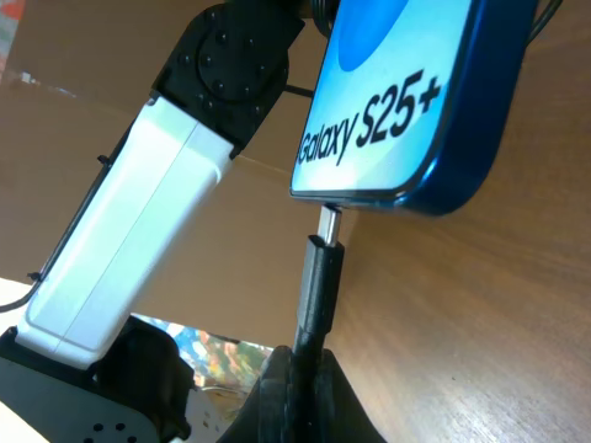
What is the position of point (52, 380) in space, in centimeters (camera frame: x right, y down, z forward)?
(-15.2, 10.0, 25.5)

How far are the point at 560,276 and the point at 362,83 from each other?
395 millimetres

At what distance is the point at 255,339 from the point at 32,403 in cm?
70.5

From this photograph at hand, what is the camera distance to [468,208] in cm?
54.5

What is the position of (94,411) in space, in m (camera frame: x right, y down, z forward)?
(-0.132, 0.125, 0.266)

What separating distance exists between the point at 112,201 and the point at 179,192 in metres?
0.04

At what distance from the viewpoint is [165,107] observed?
0.727 ft

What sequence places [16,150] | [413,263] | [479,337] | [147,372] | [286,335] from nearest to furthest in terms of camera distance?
1. [147,372]
2. [479,337]
3. [413,263]
4. [16,150]
5. [286,335]

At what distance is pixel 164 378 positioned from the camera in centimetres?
31.4

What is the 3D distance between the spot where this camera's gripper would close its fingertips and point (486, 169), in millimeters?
66

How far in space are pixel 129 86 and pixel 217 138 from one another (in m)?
0.69

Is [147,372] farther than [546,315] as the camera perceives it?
No

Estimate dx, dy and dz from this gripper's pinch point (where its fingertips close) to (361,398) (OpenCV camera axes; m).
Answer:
(0.107, 0.261, 0.570)

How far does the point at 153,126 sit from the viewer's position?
0.736 feet

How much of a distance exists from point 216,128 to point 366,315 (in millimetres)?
581

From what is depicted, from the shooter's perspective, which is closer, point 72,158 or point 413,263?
point 413,263

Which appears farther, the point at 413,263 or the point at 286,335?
the point at 286,335

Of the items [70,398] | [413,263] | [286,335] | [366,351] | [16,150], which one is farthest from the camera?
[286,335]

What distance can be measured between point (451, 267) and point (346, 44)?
1.639ft

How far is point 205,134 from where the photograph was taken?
228 mm

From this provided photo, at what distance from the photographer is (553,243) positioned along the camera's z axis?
0.39 m

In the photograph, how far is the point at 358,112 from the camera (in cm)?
7.3

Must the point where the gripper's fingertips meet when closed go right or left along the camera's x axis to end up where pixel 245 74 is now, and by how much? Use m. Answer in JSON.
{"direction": "left", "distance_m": 0.030}

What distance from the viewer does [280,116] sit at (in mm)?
866

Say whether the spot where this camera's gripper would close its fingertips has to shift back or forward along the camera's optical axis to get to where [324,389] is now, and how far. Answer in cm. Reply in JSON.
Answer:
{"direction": "back", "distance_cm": 2.4}

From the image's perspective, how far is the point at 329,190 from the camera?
77mm

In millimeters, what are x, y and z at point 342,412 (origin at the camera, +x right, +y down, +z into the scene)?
(7, 30, 62)
